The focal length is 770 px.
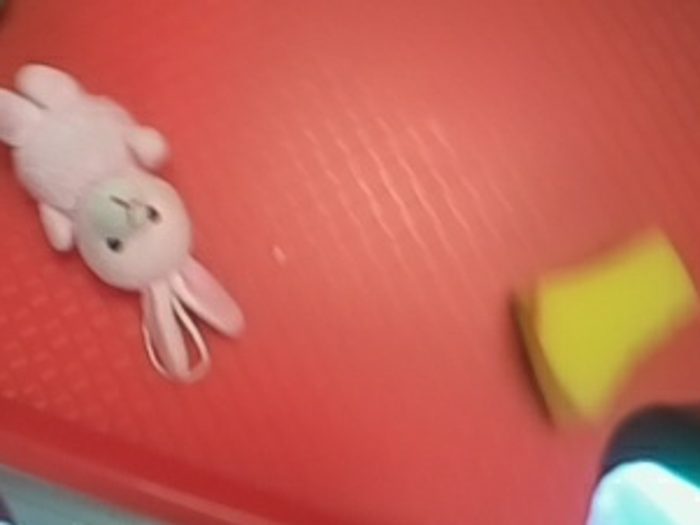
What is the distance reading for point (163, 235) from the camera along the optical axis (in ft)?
0.782

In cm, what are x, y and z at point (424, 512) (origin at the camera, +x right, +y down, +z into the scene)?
(2.5, 8.4, 26.0)

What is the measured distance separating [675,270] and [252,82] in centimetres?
15.7

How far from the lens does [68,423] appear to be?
0.839 ft

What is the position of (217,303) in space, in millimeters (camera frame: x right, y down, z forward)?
(-44, 14, 253)

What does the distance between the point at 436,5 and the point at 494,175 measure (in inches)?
2.61

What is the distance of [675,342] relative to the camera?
27.1 cm

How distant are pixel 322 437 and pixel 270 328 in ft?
0.134

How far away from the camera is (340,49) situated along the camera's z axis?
0.276 meters

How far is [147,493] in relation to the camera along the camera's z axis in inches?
9.68

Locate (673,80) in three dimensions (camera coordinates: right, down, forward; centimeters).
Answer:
(11.9, -6.7, 28.2)

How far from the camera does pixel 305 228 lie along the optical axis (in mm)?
268

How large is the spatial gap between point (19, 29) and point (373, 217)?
145 millimetres

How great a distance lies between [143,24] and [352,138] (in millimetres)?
86

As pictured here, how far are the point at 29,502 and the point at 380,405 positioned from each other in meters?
0.123

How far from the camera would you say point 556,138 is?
0.277 m

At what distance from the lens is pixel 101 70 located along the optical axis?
27.0cm

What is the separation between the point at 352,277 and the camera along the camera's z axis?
267 millimetres
